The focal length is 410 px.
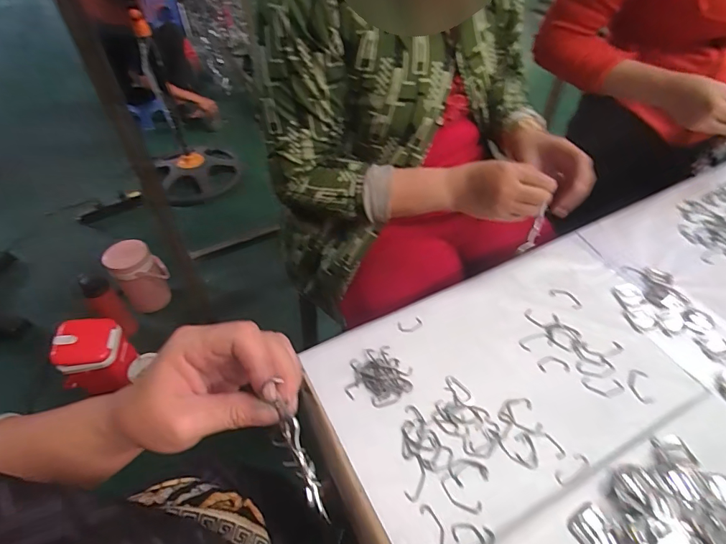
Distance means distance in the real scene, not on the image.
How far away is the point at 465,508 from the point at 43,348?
1.76m

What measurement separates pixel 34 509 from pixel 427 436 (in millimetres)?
331

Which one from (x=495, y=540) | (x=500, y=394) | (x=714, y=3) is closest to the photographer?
(x=495, y=540)

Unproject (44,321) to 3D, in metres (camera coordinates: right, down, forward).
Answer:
(-1.275, 0.199, 1.655)

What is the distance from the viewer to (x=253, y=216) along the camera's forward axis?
190.9 cm

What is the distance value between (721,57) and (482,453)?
0.76 metres

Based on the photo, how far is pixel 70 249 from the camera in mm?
1811

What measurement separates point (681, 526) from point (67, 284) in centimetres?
208.3

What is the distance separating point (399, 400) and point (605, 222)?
47.1 cm

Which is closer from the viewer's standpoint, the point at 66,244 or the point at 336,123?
the point at 336,123

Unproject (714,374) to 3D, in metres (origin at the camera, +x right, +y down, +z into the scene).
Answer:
(0.411, 0.119, 0.491)

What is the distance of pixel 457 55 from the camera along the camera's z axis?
0.59 metres

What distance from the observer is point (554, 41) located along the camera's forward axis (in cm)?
73.8

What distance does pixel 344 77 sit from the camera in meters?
0.53

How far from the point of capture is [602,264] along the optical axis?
609 millimetres

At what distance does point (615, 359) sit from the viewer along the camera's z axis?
1.651ft

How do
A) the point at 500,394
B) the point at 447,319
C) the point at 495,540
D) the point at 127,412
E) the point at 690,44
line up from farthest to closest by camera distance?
1. the point at 690,44
2. the point at 447,319
3. the point at 500,394
4. the point at 495,540
5. the point at 127,412

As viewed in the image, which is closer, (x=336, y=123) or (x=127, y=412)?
(x=127, y=412)

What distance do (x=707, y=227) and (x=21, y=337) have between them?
2.05 meters

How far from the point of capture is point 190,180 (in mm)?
2108

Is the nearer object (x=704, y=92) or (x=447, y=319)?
(x=447, y=319)

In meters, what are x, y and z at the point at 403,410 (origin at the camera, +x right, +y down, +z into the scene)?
(0.044, 0.152, 0.456)

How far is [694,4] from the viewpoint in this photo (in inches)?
24.22
